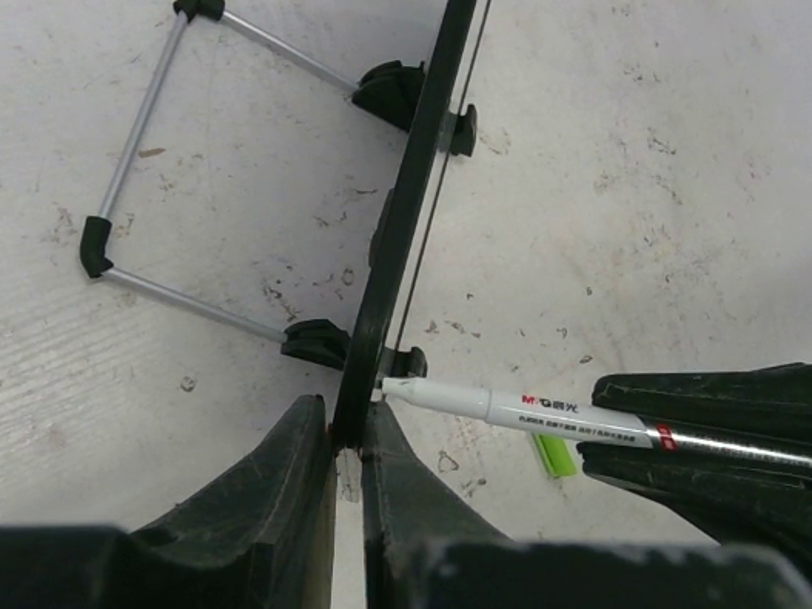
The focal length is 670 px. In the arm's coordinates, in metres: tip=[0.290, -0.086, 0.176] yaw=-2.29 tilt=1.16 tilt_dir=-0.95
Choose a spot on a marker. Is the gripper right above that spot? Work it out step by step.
Marker: at (570, 420)
Where the gripper would land: (183, 444)
Gap right in the picture ≈ 0.062 m
Gap up in the picture ≈ 0.002 m
Picture right, in the arm's axes = (cos(yaw), sin(yaw)) = (cos(-2.29), sin(-2.29)) = (-0.659, -0.752)
Picture up, in the arm's axes = (-sin(yaw), cos(yaw)) = (0.752, -0.659)
Move = gap right × picture right + gap up × picture up = 0.062 × (-0.659, -0.752) + 0.002 × (0.752, -0.659) = (-0.039, -0.048) m
Target = tip + move = (0.290, -0.086) + (-0.039, -0.048) = (0.251, -0.134) m
Distance to move = √((-0.039)² + (-0.048)²) = 0.062 m
Lined up (within 0.02 m)? 0.062 ≥ 0.02, so no
